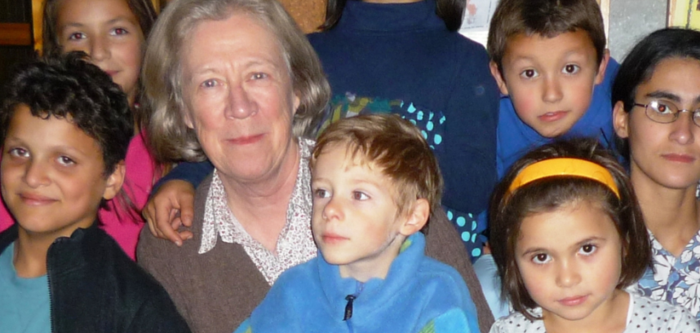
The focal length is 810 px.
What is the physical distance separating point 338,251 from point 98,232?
1.71ft

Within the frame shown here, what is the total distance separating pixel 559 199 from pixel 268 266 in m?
0.58

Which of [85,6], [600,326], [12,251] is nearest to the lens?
[600,326]

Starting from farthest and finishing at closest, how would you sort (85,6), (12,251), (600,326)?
(85,6) → (12,251) → (600,326)

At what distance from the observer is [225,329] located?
1.63 m

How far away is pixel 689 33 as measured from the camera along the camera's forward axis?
1625 millimetres

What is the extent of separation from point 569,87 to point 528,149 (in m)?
0.19

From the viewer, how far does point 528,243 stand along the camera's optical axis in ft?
4.69

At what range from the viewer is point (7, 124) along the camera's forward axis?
66.2 inches

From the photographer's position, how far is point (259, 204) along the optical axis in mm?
1639

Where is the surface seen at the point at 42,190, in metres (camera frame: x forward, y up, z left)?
(1.61, -0.04, 0.56)

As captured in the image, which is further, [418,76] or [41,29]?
[41,29]

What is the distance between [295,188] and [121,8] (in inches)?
30.2

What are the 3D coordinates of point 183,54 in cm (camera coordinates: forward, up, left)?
(161, 22, 32)

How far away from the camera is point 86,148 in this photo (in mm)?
1655

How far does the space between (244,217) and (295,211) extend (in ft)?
0.36

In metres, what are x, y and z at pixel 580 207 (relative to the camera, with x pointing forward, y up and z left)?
(1.41, -0.07, -0.41)

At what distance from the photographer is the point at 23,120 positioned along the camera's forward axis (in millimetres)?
1647

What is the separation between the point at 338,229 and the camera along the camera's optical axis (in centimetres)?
140

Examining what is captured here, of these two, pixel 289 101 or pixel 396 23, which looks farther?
pixel 396 23

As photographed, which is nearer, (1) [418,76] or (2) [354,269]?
(2) [354,269]

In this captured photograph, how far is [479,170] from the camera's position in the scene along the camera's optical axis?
5.93 ft

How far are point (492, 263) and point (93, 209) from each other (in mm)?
809
